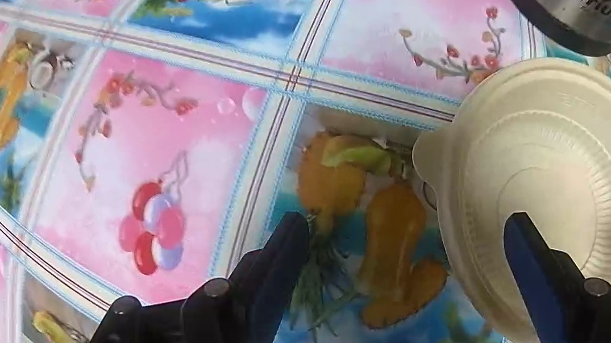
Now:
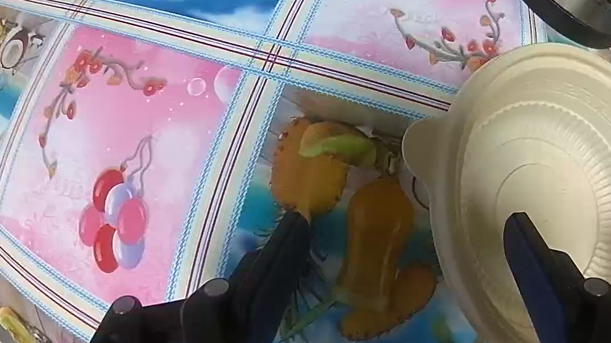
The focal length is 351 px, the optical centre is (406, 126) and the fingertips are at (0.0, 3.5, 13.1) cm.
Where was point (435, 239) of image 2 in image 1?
[443, 237]
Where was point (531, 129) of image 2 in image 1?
[530, 136]
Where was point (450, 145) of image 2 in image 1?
[454, 154]
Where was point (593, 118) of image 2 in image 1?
[589, 124]
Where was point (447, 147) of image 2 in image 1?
[451, 156]
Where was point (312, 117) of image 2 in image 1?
[332, 131]
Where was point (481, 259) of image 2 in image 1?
[485, 255]
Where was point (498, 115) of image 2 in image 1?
[498, 125]
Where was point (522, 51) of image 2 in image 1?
[521, 66]
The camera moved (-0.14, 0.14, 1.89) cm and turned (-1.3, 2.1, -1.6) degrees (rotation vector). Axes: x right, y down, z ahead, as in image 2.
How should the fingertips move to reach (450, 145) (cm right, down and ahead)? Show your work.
Same point in image 1: (454, 154)
Lens distortion: small
Corrected for the turn = (454, 154) rotated by (1.3, -2.1, 1.6) degrees = (440, 147)
Disparity in x = 440 - 450 = -10 px
Pixels from centre = 440 - 406 = 34 px
Depth = (focal length * move right - pixels from centre * move ahead) / disparity = (351 * (-0.14) - 34 * 1.89) / (-10) = (-49.14 - 64.26) / (-10) = -113.4 / (-10) = 11.3 cm
Right of the camera = (x - centre x) * depth / focal length = (450 - 406) * 11.3 / 351 = 1.4 cm
Down from the camera = (y - centre y) * depth / focal length = (145 - 126) * 11.3 / 351 = 0.6 cm
Offset = (right, down, depth) - fingertips = (1.4, 0.6, 11.3) - (0.0, 3.5, 13.1) = (1.4, -2.9, -1.8) cm
Is that point where the fingertips would close? no
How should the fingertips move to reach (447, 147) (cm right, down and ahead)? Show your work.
Same point in image 1: (451, 156)
Lens distortion: small
Corrected for the turn = (451, 156) rotated by (1.3, -2.1, 1.6) degrees = (437, 149)
Disparity in x = 437 - 447 = -10 px
Pixels from centre = 437 - 406 = 31 px
Depth = (focal length * move right - pixels from centre * move ahead) / disparity = (351 * (-0.14) - 31 * 1.89) / (-10) = (-49.14 - 58.59) / (-10) = -107.73 / (-10) = 10.8 cm
Right of the camera = (x - centre x) * depth / focal length = (447 - 406) * 10.8 / 351 = 1.3 cm
Down from the camera = (y - centre y) * depth / focal length = (147 - 126) * 10.8 / 351 = 0.6 cm
Offset = (right, down, depth) - fingertips = (1.3, 0.6, 10.8) - (0.0, 3.5, 13.1) = (1.3, -2.9, -2.3) cm
Is that point where the fingertips would close? no
